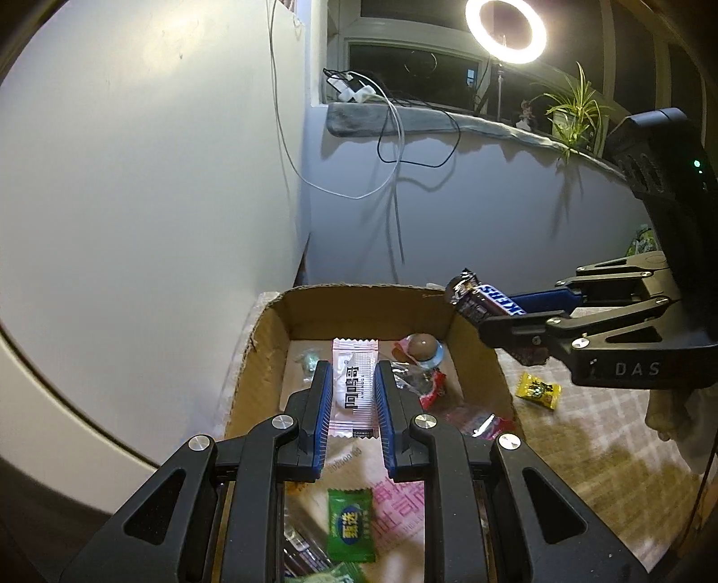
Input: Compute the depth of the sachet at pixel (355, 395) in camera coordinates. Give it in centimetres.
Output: About 11.5 cm.
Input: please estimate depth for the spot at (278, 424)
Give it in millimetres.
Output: Roughly 75 mm from the viewpoint.
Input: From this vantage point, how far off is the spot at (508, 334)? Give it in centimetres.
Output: 13.1 cm or so.
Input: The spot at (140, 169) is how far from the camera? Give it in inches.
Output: About 4.2 in.
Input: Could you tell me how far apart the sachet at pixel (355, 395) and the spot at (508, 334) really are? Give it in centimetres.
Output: I'd say 8.7 cm.
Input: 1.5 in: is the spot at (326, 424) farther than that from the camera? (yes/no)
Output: yes
